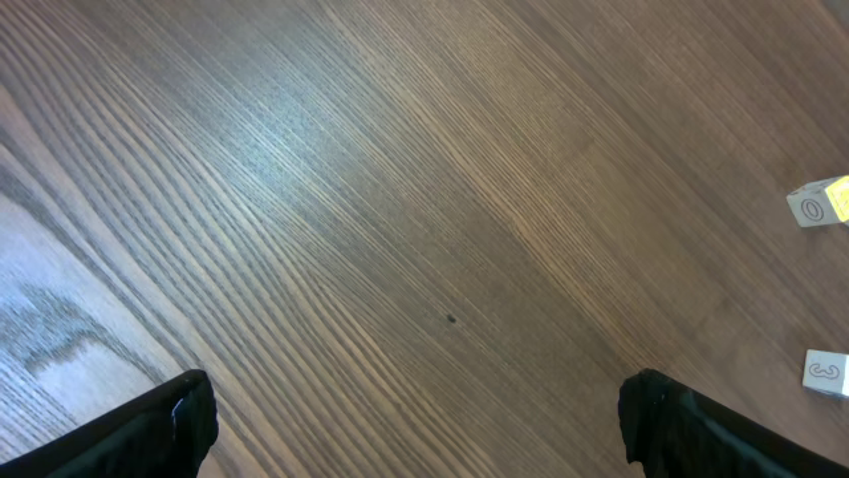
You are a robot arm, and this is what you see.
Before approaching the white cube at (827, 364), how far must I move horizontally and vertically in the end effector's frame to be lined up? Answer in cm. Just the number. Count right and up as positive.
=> (31.3, -16.1)
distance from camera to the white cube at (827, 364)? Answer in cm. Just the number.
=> 33.3
